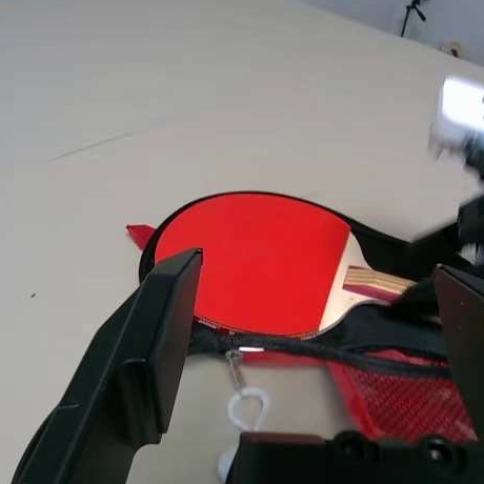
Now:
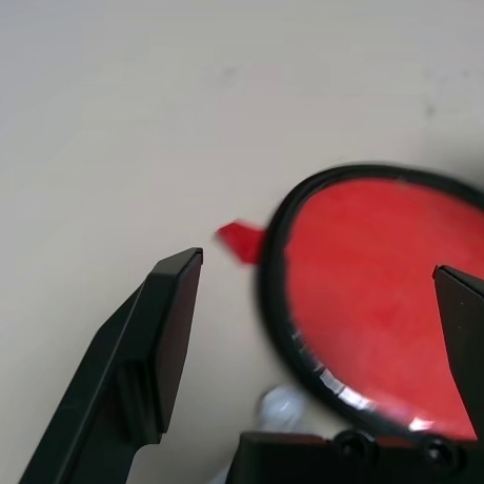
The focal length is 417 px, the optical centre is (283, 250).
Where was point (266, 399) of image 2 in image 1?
hidden
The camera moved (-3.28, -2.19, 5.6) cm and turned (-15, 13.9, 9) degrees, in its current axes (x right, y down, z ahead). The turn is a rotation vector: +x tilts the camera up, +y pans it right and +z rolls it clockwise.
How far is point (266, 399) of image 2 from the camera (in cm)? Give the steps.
Same point in image 1: hidden, so can't triangulate
Depth ≈ 20.9 cm
